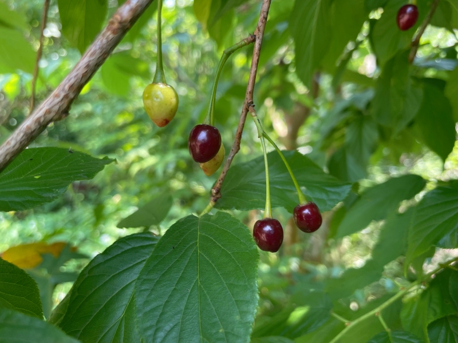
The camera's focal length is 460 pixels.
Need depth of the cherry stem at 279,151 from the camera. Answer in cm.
~14.3cm
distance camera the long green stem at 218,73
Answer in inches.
~5.3in
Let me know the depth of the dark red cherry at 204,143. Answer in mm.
~136mm
